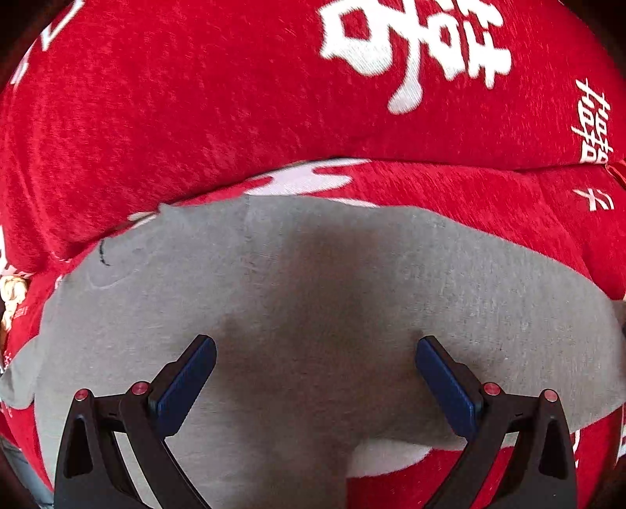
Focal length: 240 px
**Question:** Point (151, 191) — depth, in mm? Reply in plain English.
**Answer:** The distance from the camera to point (151, 191) is 198 mm.

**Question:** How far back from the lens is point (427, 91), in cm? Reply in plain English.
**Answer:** Point (427, 91) has a depth from the camera of 13.8 cm.

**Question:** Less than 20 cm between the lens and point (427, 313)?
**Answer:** yes

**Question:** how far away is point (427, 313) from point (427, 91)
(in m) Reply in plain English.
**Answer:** As the crow flies, point (427, 91) to point (427, 313) is 0.169 m.

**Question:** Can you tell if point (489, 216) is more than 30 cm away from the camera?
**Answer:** no

